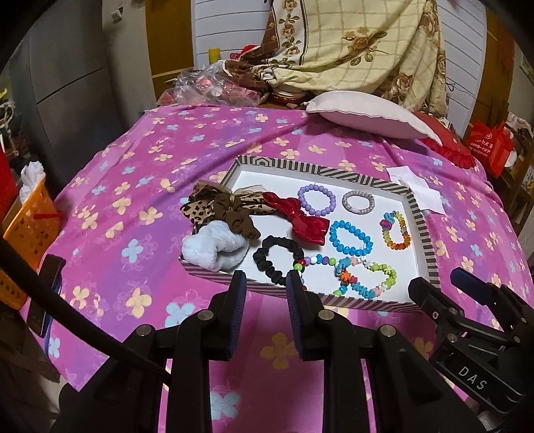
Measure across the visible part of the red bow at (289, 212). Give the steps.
Physical size ≈ 10.5 cm
Edge pixels: (262, 193), (324, 236)
Size in pixels = √((324 − 262)² + (236 − 193)²) = 75 px
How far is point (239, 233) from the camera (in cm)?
23.8
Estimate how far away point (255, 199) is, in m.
0.300
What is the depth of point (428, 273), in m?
0.218
